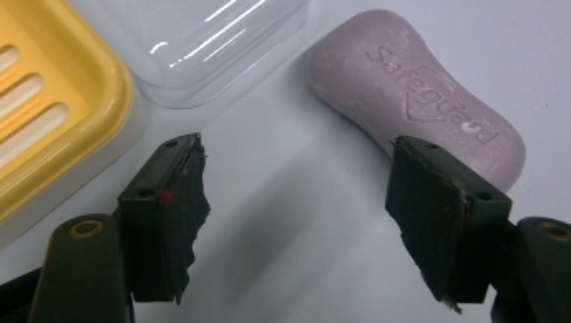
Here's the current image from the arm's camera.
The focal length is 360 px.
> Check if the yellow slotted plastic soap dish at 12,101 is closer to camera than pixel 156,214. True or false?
false
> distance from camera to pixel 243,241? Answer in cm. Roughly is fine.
15 centimetres
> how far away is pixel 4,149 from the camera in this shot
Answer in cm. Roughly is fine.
13 centimetres
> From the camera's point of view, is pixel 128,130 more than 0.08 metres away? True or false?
true
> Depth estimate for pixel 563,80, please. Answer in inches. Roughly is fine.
7 inches
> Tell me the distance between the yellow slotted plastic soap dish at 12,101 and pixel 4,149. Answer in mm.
20 millimetres
